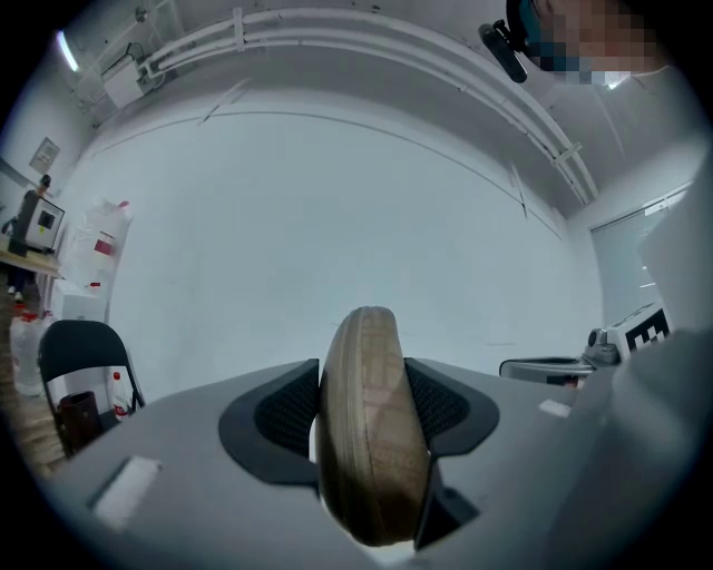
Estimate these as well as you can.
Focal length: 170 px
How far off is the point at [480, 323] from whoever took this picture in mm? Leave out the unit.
682
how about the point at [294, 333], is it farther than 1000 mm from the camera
No
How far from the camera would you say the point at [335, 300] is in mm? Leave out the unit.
575
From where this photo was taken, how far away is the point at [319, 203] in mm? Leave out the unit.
622
